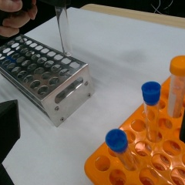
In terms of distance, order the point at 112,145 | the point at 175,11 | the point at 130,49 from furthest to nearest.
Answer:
1. the point at 175,11
2. the point at 130,49
3. the point at 112,145

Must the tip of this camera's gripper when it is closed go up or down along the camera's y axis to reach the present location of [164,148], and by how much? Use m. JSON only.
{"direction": "down", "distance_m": 0.058}

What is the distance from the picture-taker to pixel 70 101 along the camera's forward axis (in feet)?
0.966

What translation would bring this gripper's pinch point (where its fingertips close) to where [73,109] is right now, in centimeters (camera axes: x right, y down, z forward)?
(-3.7, 2.6, 19.9)

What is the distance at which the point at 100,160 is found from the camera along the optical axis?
0.200 m

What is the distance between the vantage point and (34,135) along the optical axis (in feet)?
0.962

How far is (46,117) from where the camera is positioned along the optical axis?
1.039 ft

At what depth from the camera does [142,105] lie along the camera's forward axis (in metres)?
0.241

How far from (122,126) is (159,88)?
0.090m

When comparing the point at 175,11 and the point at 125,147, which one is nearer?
the point at 125,147

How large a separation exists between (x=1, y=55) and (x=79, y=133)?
0.814 ft

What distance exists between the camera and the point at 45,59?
320mm

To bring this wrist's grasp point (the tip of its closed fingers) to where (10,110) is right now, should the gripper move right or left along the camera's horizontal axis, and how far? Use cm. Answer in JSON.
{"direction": "left", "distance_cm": 4.2}

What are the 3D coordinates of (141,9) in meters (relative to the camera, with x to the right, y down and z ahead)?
(0.445, -0.758, 1.552)

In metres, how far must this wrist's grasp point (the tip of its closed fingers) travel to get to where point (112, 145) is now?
0.039

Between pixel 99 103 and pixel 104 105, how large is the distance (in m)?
0.011

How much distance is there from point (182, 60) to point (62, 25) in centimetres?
16.3

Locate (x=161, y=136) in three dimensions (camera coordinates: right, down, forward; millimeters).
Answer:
(83, 53, 207)

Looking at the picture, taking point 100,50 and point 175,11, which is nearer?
point 100,50

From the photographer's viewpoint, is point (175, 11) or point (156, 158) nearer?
point (156, 158)

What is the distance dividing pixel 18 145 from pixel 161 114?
0.236 metres

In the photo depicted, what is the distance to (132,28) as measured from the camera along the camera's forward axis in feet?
1.598

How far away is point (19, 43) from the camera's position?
382 mm

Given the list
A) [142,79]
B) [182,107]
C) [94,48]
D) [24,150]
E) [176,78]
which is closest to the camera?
[176,78]

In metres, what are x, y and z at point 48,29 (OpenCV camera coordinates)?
(-0.154, -0.222, 0.583)

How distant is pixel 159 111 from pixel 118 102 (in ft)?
0.311

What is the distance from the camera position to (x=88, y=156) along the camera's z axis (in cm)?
25.3
